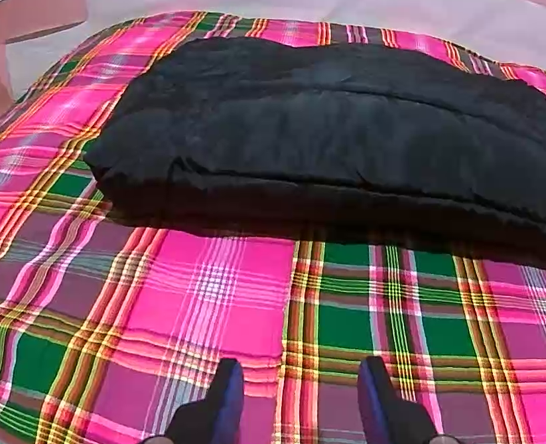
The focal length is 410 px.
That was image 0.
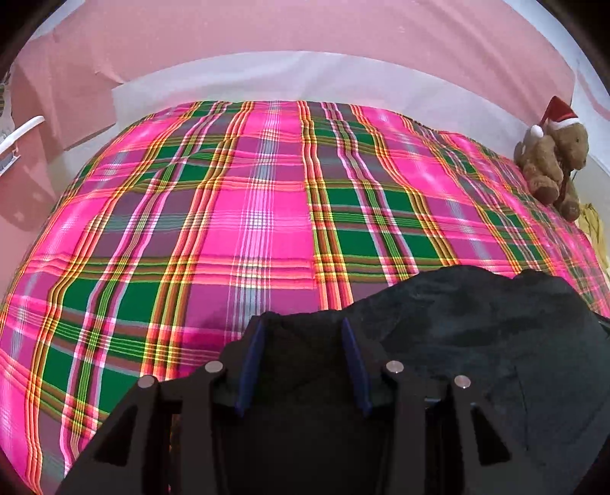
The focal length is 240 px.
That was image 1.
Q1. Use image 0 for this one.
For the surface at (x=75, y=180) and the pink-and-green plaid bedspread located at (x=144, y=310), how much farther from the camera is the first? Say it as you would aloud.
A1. four inches

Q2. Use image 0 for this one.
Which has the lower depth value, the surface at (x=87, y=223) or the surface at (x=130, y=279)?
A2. the surface at (x=130, y=279)

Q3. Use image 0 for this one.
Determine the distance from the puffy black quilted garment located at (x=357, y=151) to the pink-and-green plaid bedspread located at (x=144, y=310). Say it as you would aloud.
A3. seven inches

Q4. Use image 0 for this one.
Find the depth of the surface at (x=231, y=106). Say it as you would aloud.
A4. twelve inches

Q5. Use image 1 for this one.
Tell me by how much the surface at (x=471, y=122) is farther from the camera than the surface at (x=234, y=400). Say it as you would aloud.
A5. seventeen inches

